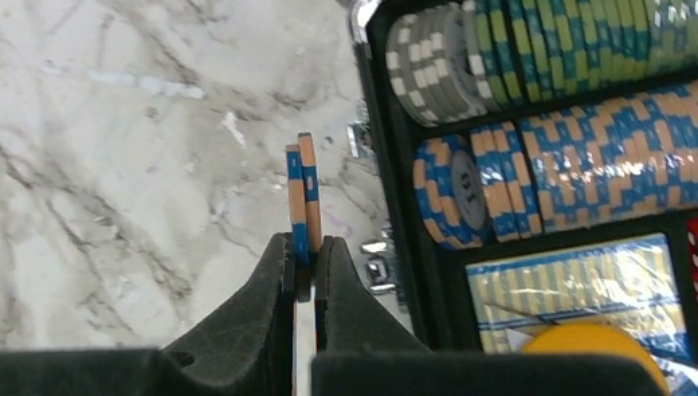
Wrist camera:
Q: Tell me the distance between the camera and the spot at x=244, y=318.
A: 9.0 centimetres
Q: Guess how far the spot at x=155, y=69 is from the lens.
A: 25.9 centimetres
Q: How far is the spot at x=342, y=279 from where the picture was taken?
A: 10.9 centimetres
Q: Is the spot at x=263, y=69 farther from the camera than the spot at x=381, y=26, or is it the other way around?
A: the spot at x=263, y=69
Q: depth from camera for the spot at x=560, y=58
A: 17.7 centimetres
Q: Range to the spot at x=352, y=282?
A: 10.8 centimetres
